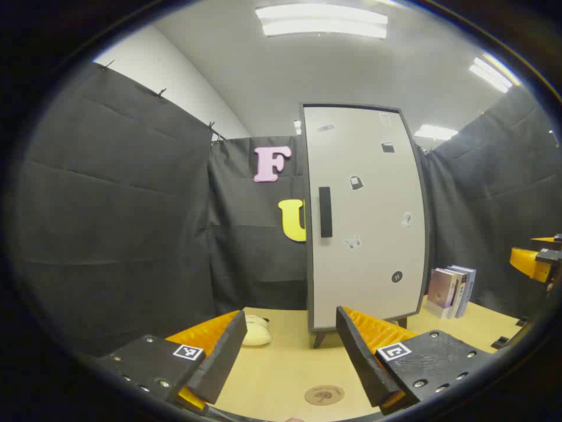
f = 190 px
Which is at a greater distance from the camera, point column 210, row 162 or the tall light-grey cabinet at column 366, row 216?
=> Point column 210, row 162
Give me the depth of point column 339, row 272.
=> Approximately 47.1 cm
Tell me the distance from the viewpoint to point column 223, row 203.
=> Approximately 135.3 cm
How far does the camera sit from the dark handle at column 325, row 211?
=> Approximately 48.5 cm
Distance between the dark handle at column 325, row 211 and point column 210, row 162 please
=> Approximately 123.3 cm
